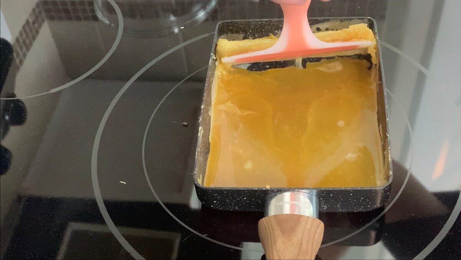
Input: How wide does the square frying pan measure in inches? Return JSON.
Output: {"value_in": 6.6}
